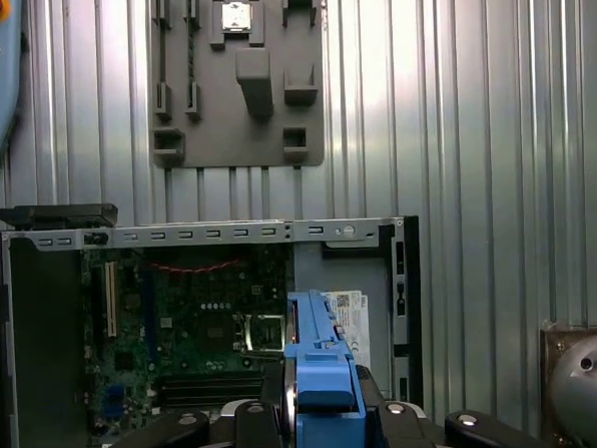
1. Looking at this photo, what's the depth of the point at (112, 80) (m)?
0.483 metres.
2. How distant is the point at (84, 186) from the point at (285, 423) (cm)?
46.1 centimetres.
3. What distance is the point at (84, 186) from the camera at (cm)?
48.3 centimetres.
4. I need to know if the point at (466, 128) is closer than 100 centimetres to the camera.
Yes.
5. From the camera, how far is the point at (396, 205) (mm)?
495 millimetres.
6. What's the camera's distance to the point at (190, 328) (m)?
0.469 metres.
